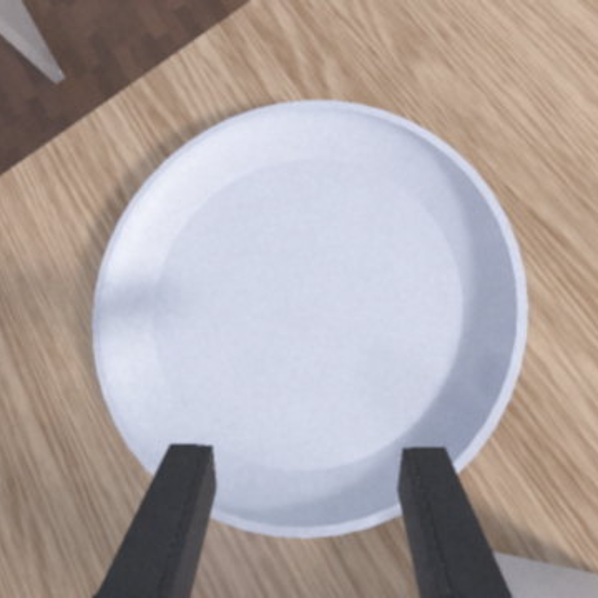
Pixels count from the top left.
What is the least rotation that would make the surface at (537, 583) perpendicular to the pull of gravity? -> 90 deg.
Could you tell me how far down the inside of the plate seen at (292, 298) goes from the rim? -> 0.6 in.
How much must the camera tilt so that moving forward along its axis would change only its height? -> 16 deg.
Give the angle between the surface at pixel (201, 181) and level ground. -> 24 deg.
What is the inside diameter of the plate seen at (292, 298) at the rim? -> 7.9 in.
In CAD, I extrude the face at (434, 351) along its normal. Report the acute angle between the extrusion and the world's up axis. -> 0 deg.
